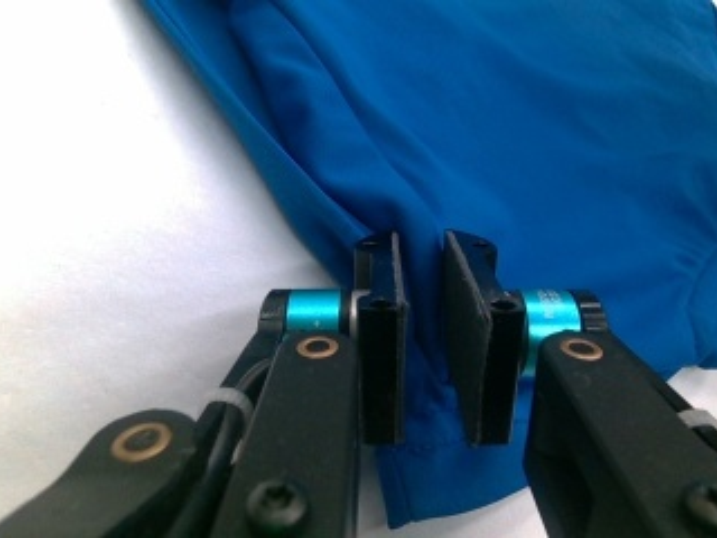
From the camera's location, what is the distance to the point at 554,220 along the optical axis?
15.0cm

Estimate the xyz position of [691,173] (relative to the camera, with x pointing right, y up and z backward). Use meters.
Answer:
(0.140, 0.040, -0.197)

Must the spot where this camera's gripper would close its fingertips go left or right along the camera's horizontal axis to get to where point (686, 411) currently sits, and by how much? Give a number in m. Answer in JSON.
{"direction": "right", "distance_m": 0.029}

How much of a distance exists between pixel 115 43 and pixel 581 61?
177mm

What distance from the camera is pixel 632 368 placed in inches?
2.63

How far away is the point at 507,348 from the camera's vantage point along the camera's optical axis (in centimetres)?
7.8

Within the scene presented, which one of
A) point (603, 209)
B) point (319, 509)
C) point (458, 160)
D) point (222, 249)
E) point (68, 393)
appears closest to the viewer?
point (319, 509)

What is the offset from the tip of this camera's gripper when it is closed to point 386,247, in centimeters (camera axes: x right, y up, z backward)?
(-0.9, 0.6, 1.6)

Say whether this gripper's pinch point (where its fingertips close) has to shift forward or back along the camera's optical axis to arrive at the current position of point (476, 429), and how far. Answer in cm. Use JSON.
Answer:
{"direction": "back", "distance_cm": 2.8}

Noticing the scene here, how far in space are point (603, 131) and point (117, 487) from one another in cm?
19.6

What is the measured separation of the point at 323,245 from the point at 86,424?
53 mm

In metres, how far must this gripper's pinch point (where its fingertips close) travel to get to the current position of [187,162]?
0.060

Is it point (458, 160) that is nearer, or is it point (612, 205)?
point (458, 160)

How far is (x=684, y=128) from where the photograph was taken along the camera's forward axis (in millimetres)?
212

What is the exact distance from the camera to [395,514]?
8.7 centimetres

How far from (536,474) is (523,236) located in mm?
78

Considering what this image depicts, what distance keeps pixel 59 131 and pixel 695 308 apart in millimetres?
197

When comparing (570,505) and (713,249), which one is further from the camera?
(713,249)

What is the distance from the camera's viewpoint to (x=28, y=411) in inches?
3.19

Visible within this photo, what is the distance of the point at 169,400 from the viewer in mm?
90

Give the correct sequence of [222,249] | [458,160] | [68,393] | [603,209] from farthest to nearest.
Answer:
[603,209] > [458,160] > [222,249] > [68,393]

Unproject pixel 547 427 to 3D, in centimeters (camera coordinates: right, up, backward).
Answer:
(2.7, -2.2, -6.8)

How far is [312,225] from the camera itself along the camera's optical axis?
102mm

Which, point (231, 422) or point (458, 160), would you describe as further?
point (458, 160)

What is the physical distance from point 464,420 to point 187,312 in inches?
2.27

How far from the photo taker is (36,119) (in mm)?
104

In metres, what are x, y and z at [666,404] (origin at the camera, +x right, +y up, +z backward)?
(0.039, -0.017, -0.060)
